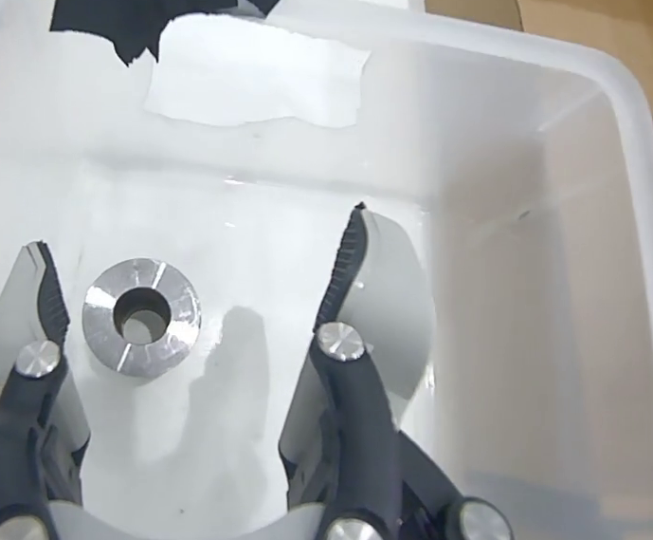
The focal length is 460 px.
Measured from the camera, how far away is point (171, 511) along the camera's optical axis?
17.1 centimetres

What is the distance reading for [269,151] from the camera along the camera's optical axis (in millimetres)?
196

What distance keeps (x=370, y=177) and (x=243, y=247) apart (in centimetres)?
6.9

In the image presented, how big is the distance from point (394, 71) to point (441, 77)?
0.016 metres

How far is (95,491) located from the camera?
0.535 feet

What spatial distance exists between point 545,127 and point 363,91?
66 mm

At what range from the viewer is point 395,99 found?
16.5cm

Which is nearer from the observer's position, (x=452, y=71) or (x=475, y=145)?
(x=452, y=71)

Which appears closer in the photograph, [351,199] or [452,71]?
[452,71]

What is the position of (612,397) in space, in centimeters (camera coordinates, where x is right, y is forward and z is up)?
(7.9, 14.6, -3.5)

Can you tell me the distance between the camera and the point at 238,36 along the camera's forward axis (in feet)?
0.434

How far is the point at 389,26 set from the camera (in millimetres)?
135

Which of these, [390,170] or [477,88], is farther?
[390,170]

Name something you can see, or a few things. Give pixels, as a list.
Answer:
- silver bushing (141, 317)
- clear plastic tray (574, 71)

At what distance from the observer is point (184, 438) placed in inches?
7.05

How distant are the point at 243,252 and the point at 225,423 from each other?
0.074 meters

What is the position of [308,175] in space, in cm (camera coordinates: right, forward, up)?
(-0.9, 21.6, 4.4)

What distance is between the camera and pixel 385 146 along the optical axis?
19.5 cm
